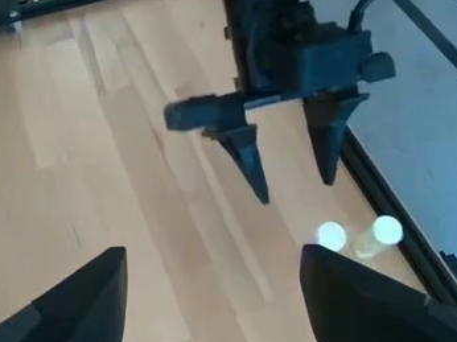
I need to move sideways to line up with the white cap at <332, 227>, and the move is thirteen centimetres to the right.
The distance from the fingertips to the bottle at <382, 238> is thirty-four centimetres.
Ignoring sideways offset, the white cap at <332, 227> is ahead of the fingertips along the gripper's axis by twenty-seven centimetres.
